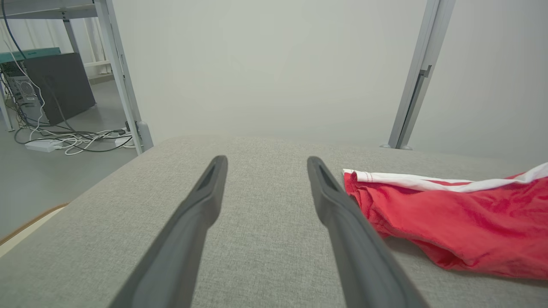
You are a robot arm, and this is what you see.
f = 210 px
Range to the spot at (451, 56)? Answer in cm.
56.5 cm
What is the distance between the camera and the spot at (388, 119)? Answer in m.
0.677 m
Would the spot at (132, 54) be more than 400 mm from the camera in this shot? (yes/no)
Yes
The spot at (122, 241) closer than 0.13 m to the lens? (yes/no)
No
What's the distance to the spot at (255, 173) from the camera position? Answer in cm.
33.5 cm
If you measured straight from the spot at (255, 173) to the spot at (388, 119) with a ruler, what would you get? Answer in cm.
54.7 cm
